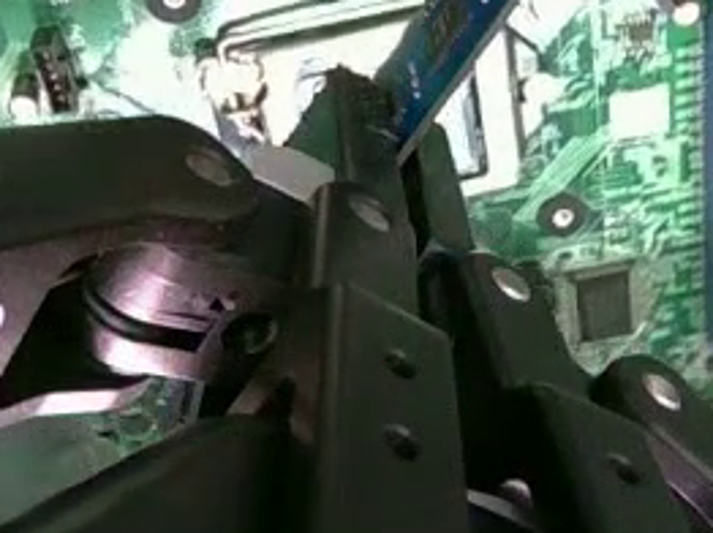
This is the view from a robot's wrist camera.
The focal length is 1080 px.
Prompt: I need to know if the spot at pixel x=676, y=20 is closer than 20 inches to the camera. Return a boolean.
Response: true

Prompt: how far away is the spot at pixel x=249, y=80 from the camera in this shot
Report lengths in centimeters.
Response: 22.9

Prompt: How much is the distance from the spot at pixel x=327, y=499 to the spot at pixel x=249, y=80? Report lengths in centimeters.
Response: 16.4

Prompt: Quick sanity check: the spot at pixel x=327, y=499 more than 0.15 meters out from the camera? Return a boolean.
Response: false

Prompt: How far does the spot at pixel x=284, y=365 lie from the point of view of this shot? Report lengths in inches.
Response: 3.9

